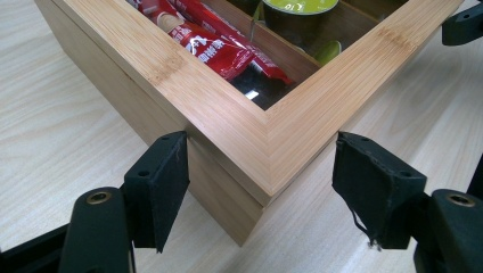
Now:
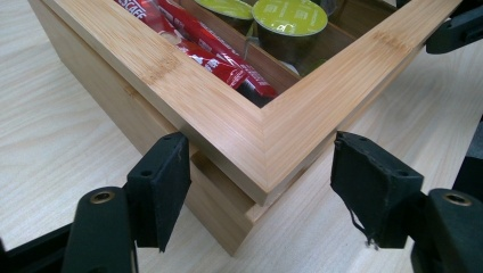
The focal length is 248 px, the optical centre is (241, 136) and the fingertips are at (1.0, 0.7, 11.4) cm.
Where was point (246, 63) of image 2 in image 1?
[253, 44]
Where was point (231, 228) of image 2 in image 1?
[241, 217]
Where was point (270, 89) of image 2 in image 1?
[278, 71]
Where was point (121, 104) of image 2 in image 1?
[125, 92]
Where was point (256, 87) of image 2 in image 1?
[264, 68]
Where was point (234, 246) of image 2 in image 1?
[243, 236]
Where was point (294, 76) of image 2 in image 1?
[304, 57]
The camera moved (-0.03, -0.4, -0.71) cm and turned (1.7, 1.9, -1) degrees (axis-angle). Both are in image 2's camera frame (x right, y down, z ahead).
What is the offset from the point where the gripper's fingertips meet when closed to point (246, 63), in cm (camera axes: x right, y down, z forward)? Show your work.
Match in image 1: (253, 44)
Lens distortion: small
Corrected for the turn = (253, 44) rotated by (-1.7, -1.9, 1) degrees = (246, 53)
Parallax in y = 53 - 63 = -10 px
Pixels from centre = 53 - 136 = -83 px
Depth = (focal length × move down - pixels from centre × move ahead) / parallax = (248 × (-0.4) - (-83) × (-0.71)) / (-10) = (-99.2 - 58.93) / (-10) = -158.13 / (-10) = 15.8 cm
Right of the camera = (x - centre x) × depth / focal length = (246 - 241) × 15.8 / 248 = 0.3 cm
Down from the camera = (y - centre y) × depth / focal length = (63 - 136) × 15.8 / 248 = -4.7 cm
Offset = (right, down, depth) - fingertips = (0.3, -4.7, 15.8) - (1.0, 0.7, 11.4) = (-0.7, -5.4, 4.4) cm
If I closed now, would that point be between the fingertips? no
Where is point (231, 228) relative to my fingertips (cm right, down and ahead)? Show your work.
Match in image 1: (241, 217)
Lens distortion: small
Corrected for the turn = (241, 217) rotated by (-1.7, -1.9, 1) degrees = (231, 225)
Parallax in y = 225 - 228 = -3 px, too small to triangulate
Estimated depth ≈ 10.4 cm
Right of the camera = (x - centre x) × depth / focal length = (231 - 241) × 10.4 / 248 = -0.4 cm
Down from the camera = (y - centre y) × depth / focal length = (228 - 136) × 10.4 / 248 = 3.9 cm
Offset = (right, down, depth) - fingertips = (-0.4, 3.9, 10.4) - (1.0, 0.7, 11.4) = (-1.4, 3.2, -1.0) cm
If I closed now, would that point be between the fingertips? no
